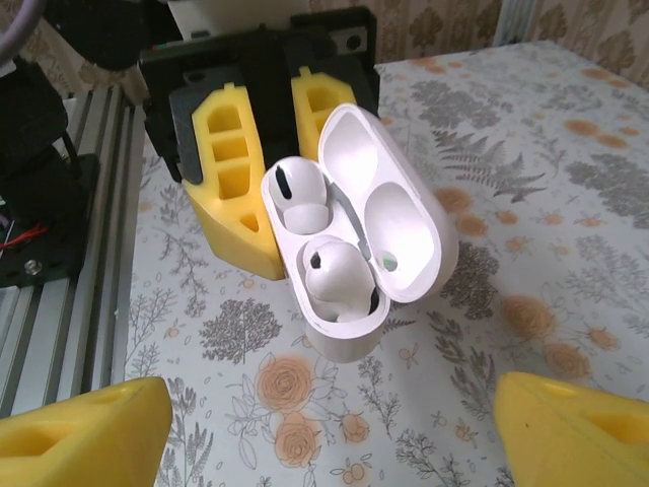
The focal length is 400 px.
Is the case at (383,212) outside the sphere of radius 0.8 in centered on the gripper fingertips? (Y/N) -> Y
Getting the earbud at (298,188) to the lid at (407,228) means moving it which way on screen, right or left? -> right
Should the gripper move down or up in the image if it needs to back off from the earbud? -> down
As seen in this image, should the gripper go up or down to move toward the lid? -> up
